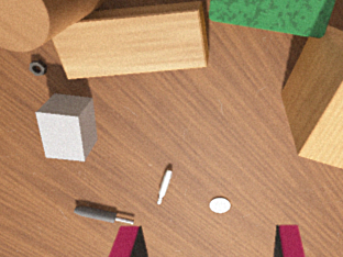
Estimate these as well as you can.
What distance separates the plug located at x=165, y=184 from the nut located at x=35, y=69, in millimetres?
135 millimetres
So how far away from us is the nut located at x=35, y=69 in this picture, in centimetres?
25.0 centimetres
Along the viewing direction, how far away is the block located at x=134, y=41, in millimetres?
201 millimetres
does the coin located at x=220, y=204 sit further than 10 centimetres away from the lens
yes
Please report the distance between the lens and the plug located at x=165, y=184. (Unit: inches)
11.4 inches
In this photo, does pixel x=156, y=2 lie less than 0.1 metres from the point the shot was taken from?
no
